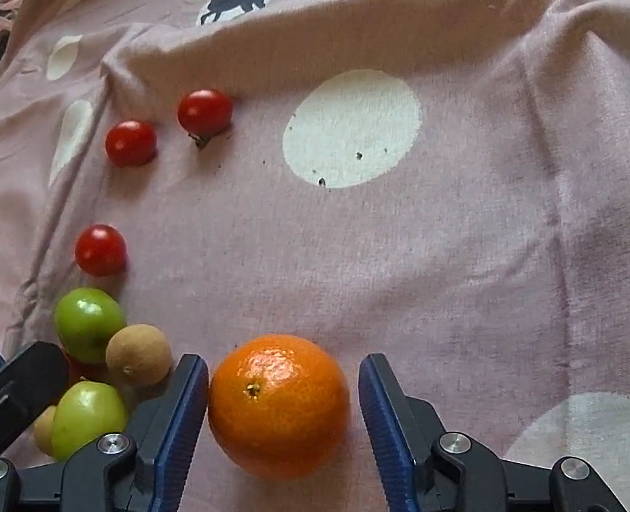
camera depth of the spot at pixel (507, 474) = 7 cm
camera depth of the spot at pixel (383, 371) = 11 cm
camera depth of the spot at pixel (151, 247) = 20 cm
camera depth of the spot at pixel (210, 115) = 20 cm
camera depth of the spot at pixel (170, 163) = 22 cm
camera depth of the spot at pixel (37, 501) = 5 cm
